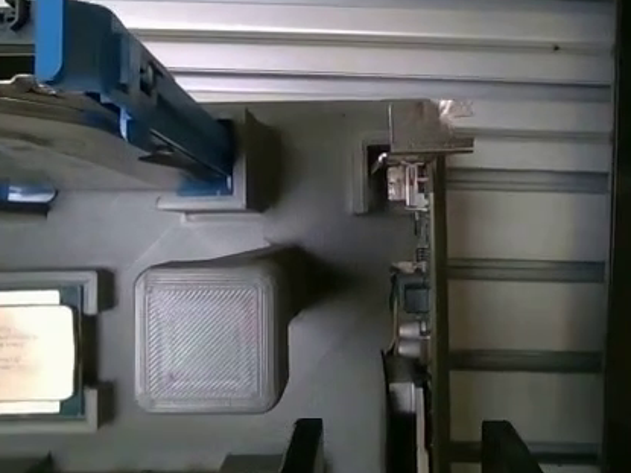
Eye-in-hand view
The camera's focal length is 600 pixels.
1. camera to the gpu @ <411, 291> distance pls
18.8 cm from the camera.
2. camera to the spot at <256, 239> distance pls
26.0 cm from the camera.
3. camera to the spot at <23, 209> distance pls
25.2 cm from the camera.
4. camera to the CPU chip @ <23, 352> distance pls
24.9 cm from the camera.
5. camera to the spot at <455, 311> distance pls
26.2 cm from the camera.
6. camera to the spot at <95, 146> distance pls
15.2 cm from the camera.
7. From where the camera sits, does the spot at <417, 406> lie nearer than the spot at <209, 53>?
Yes
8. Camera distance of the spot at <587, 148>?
The camera is 25.7 cm from the spot at <587, 148>.
